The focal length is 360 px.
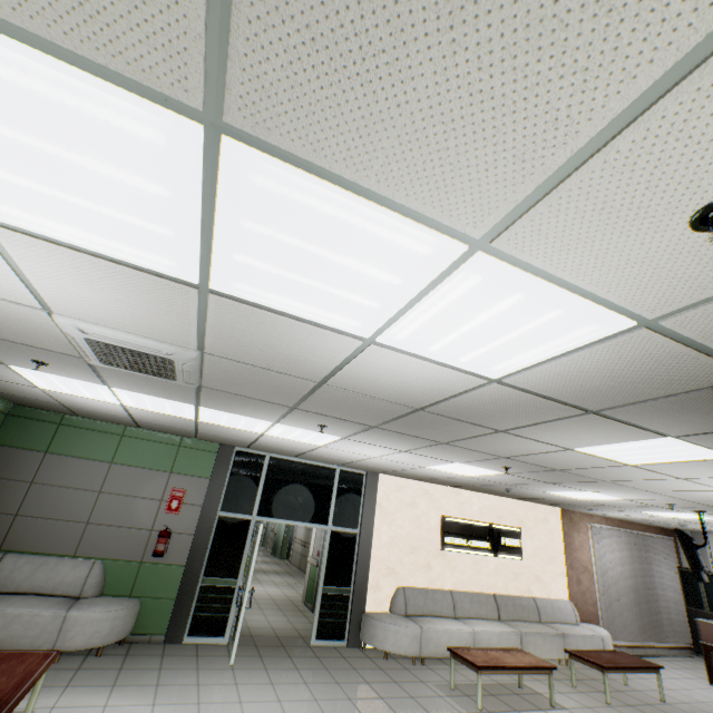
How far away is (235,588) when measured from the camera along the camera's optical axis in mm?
6562

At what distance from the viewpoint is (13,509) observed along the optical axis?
5.74 m

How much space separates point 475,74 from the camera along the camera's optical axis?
34.4 inches

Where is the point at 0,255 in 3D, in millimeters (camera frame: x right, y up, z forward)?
(-1898, 538, 1901)

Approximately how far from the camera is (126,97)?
40.8 inches

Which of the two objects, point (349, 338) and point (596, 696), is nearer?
point (349, 338)

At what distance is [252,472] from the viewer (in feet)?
24.1

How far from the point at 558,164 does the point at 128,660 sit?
24.6 feet

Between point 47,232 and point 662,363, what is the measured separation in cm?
326

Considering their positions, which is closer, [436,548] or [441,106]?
[441,106]

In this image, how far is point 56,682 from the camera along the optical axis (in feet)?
14.2

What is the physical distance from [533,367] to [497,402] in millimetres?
725

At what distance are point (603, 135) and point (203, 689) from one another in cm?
672

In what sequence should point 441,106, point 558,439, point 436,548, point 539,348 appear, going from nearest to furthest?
point 441,106 → point 539,348 → point 558,439 → point 436,548

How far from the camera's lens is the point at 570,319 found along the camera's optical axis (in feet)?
5.74

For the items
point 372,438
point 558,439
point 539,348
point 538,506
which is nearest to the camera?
point 539,348

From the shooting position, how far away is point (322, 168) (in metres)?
1.18

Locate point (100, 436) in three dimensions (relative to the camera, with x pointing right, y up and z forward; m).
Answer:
(-4.68, -1.46, 6.52)

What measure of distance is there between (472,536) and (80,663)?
24.9ft

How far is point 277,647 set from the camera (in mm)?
6379

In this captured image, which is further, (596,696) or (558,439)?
(596,696)

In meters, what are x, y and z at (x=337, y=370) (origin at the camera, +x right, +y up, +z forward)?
(-0.15, -0.11, 2.81)

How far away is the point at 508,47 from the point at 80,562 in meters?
7.93
